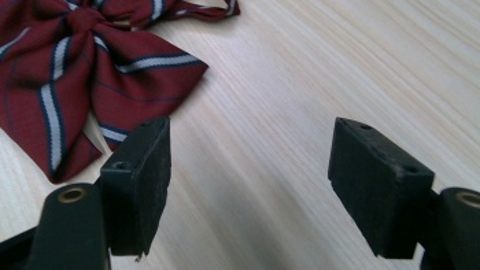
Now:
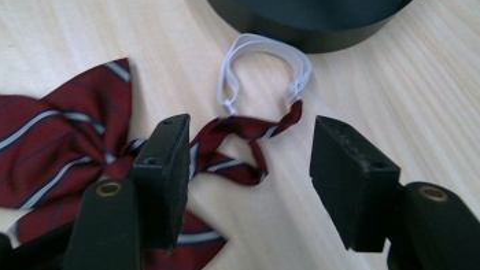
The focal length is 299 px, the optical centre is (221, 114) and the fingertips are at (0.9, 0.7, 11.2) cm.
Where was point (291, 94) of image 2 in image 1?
out of view
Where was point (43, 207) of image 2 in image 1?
[1, 64]
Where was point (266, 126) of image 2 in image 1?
out of view
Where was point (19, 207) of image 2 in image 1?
out of view
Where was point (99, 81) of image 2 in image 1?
out of view
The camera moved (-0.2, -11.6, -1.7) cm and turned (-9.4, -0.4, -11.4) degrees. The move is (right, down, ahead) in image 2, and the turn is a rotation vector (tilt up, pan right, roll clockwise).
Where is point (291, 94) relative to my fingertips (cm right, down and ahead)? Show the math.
Match in image 1: out of view, so can't triangulate
Depth by eye ≈ 18.3 cm
Right of the camera = (x - centre x) × depth / focal length = (291 - 221) × 18.3 / 299 = 4.3 cm
Down from the camera = (y - centre y) × depth / focal length = (94 - 114) × 18.3 / 299 = -1.2 cm
Offset = (right, down, depth) - fingertips = (4.3, -1.2, 18.3) - (0.9, 0.7, 11.2) = (3.4, -1.9, 7.1) cm
Between the fingers? no
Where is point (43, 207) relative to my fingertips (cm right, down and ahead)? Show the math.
Match in image 1: (1, 64)
Lens distortion: small
With the camera's turn undone = (1, 64) rotated by (9.4, 0.4, 11.4) degrees = (12, -33)
Disparity in y = -33 - 207 = -240 px
Pixels from centre = -33 - 114 = -147 px
Depth = (focal length × move down - pixels from centre × move ahead) / disparity = (299 × (-11.6) - (-147) × (-1.7)) / (-240) = (-3468.4 - 249.9) / (-240) = -3718.3 / (-240) = 15.5 cm
Right of the camera = (x - centre x) × depth / focal length = (43 - 221) × 15.5 / 299 = -9.2 cm
Down from the camera = (y - centre y) × depth / focal length = (207 - 114) × 15.5 / 299 = 4.8 cm
Offset = (right, down, depth) - fingertips = (-9.2, 4.8, 15.5) - (0.9, 0.7, 11.2) = (-10.1, 4.1, 4.3) cm
Between the fingers? no
